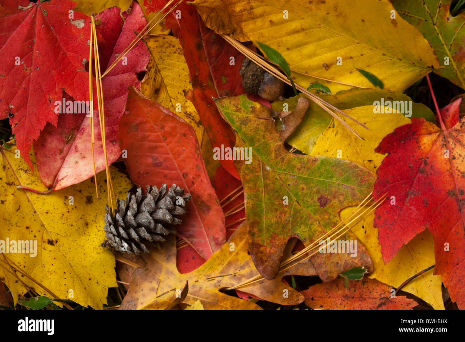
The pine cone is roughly 28 mm across.
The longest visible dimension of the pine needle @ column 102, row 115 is 98 mm.
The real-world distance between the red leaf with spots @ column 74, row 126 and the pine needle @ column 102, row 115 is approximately 17 mm.
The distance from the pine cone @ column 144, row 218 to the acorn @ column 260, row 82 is 89 mm.
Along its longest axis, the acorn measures 26 mm.
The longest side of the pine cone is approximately 48 mm.
